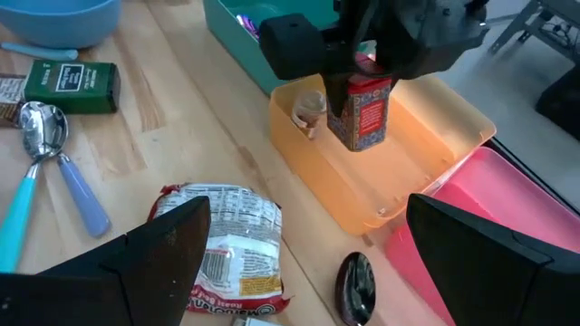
Lateral shift needed to align the end effector with the red-lidded patterned tin at (363,110) in cm?
Estimate: 6.1 centimetres right.

What forward distance along the gripper's axis separates the fingertips from the orange plastic bin at (410,185) in cm?
25.3 centimetres from the fingertips.

Does the end effector need a leftward or rightward shift to align with the orange plastic bin at (410,185)?
It's right for the orange plastic bin at (410,185).

How far must you still advance to be level with the red-lidded patterned tin at (363,110) in cm?
19.1 centimetres or so.

